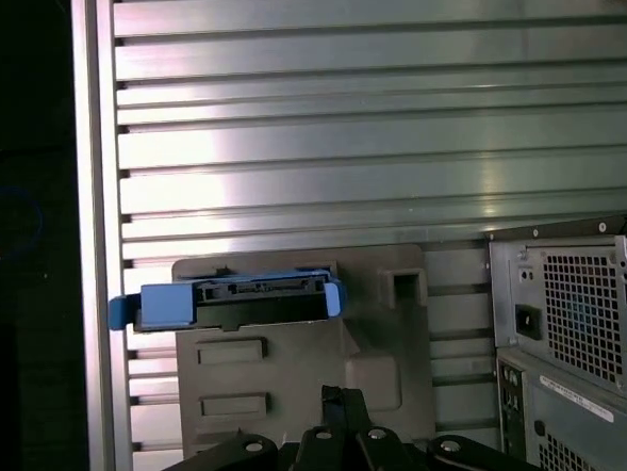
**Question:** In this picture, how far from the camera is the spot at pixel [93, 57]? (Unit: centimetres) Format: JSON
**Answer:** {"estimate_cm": 37.7}

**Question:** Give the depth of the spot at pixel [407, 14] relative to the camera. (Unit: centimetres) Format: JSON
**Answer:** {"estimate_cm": 38.0}

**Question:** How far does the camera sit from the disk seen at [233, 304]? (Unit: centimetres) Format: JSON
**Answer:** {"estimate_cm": 21.5}

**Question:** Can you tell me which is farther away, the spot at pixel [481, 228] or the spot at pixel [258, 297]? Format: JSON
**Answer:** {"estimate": "spot at pixel [481, 228]"}

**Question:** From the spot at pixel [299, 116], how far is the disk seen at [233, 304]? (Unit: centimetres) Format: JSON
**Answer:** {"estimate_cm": 21.6}

